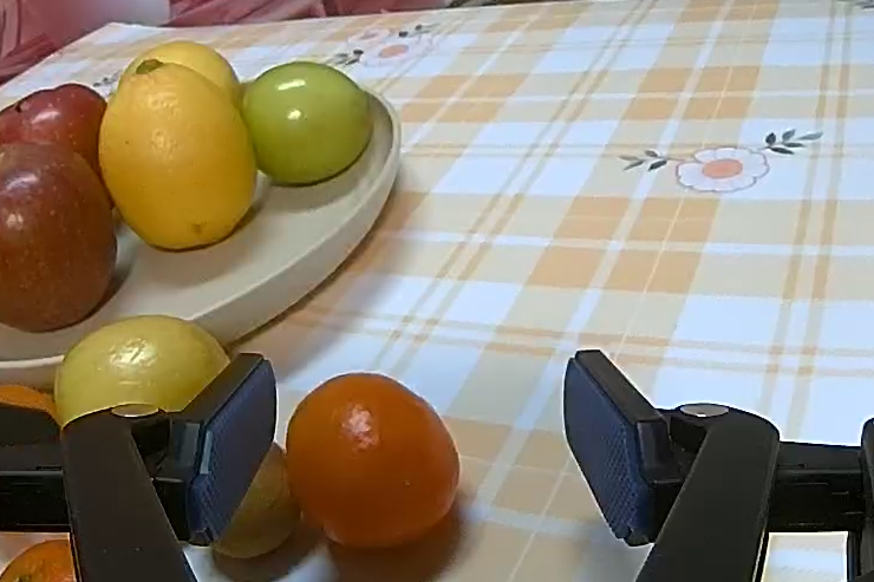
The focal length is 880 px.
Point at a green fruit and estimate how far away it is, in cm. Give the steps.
Position in the image: (304, 112)
Opposite edges: (292, 62), (326, 178)
Size in the image = sqrt((326 - 292)^2 + (178 - 62)^2) = 121 px
Physical size ≈ 4.5 cm
Depth = focal length * physical size / size in the image = 880 * 4.5 / 121 = 32.7 cm
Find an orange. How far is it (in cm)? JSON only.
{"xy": [370, 453], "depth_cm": 16.8}
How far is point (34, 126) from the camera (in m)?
0.32
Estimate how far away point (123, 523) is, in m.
0.07
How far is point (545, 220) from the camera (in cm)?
28.3
